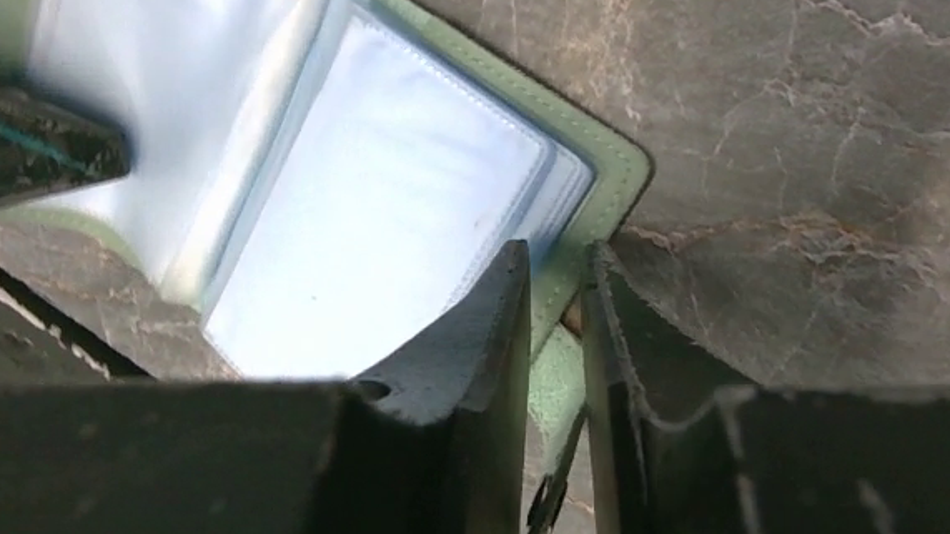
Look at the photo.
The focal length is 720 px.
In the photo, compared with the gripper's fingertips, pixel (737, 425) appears lower.
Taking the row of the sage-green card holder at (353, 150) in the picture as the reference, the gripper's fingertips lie below it.
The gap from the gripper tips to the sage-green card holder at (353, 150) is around 5 centimeters.
